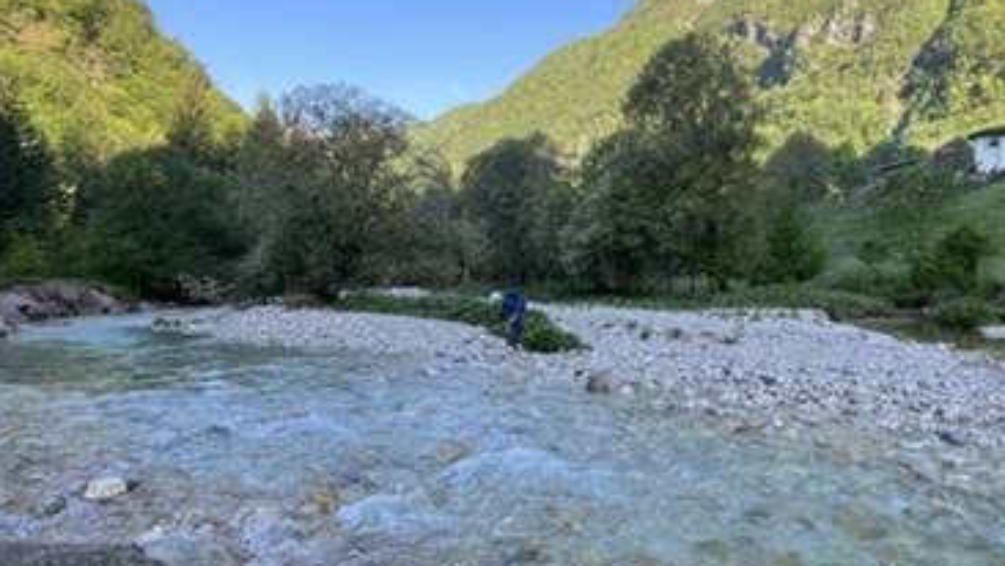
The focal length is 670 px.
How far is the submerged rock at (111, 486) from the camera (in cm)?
530.7
